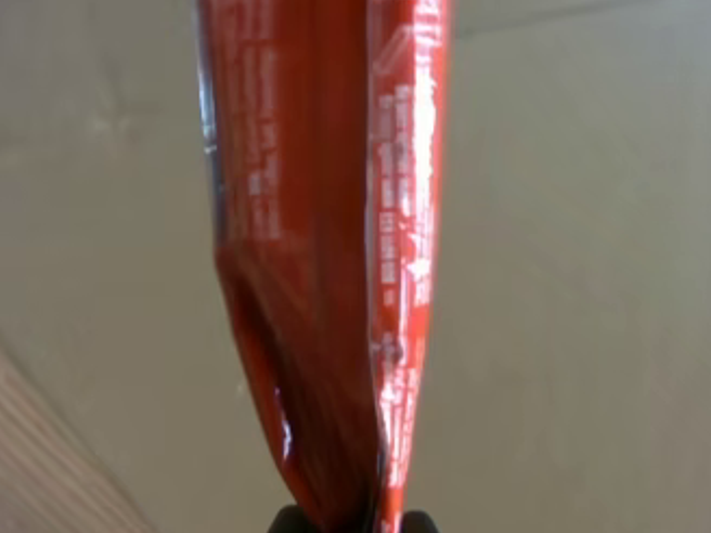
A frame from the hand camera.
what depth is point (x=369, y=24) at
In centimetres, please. 7.8 cm
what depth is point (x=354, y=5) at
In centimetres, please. 7.8 cm
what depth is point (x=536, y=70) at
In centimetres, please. 32.2 cm
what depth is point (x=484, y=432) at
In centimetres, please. 48.5 cm
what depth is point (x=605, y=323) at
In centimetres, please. 42.9 cm
